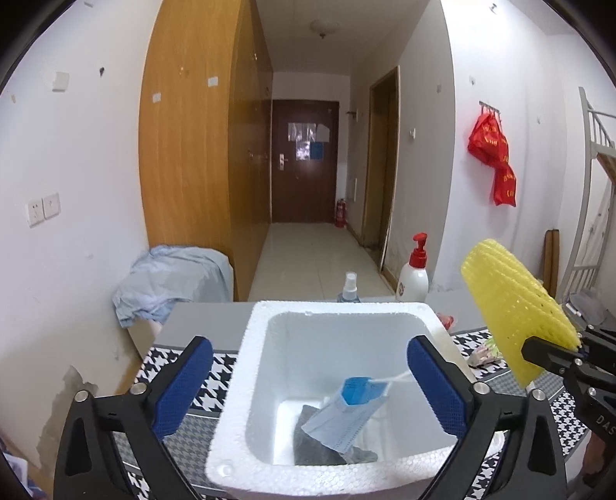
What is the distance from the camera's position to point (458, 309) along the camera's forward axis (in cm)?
47.3

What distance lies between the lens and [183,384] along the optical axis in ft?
0.24

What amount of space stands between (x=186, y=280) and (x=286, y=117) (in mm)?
3196

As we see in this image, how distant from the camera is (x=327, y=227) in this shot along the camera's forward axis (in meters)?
3.71

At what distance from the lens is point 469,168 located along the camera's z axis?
3.780 ft

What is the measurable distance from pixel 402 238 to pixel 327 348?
1.83m

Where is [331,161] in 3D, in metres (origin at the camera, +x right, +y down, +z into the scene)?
(0.368, -1.418, 3.634)

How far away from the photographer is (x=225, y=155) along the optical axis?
3.842 feet

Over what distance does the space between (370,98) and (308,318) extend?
112.91 inches

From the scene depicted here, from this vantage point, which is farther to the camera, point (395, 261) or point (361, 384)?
point (395, 261)

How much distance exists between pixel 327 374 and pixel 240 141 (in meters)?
1.55

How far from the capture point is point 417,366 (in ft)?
0.30

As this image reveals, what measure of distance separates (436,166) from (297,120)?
270.0cm

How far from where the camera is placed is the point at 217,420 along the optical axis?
0.778ft

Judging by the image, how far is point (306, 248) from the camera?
2.91 m

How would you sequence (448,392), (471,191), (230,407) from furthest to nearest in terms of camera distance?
(471,191)
(230,407)
(448,392)

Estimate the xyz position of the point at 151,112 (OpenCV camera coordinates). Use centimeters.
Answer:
(-91.1, -83.4, 100.7)

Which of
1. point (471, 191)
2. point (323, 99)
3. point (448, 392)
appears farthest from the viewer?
point (323, 99)

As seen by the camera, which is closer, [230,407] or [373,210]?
[230,407]

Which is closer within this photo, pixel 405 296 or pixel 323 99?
pixel 405 296

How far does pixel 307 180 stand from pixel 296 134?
0.77m

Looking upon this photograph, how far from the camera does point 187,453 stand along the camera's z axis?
180 mm

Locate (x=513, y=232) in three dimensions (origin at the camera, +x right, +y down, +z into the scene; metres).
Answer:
(1.585, -0.177, 1.332)
